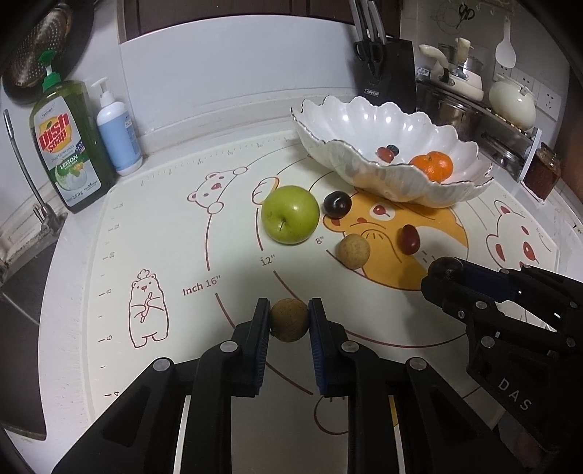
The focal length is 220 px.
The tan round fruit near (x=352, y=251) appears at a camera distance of 6.6 in.
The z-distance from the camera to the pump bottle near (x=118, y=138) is 10.1 in.
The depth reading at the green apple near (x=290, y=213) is 6.6 in.
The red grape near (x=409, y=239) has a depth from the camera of 7.1 in.
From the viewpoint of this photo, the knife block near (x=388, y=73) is 13.6 in away.
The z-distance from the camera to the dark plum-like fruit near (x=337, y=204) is 8.0 in.
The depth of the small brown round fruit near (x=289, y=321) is 4.1 in.
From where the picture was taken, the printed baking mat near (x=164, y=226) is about 8.6 in away.
